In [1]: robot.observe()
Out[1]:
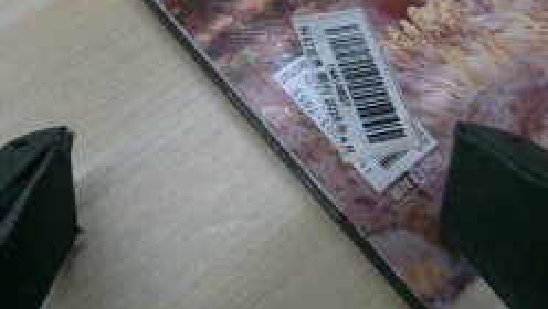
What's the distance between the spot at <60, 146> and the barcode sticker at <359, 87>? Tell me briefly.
Looks like 6.8 cm.
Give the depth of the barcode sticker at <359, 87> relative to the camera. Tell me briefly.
I'd say 11.5 cm.
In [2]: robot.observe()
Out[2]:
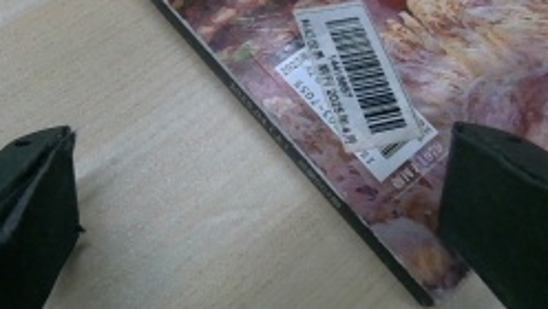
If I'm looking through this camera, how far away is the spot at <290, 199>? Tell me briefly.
Depth: 11.0 cm.
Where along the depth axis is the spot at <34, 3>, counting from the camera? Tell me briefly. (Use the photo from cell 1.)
Maybe 11.8 cm.
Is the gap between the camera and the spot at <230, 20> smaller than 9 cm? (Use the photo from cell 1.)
No
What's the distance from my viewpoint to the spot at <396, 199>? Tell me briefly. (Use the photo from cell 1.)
10.6 cm.
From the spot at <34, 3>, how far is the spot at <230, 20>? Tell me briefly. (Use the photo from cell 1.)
I get 5.3 cm.
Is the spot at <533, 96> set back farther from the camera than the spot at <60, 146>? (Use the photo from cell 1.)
Yes
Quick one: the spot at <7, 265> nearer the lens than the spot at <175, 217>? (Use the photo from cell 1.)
Yes
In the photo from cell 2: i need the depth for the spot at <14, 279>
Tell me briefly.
Estimated at 6.5 cm.
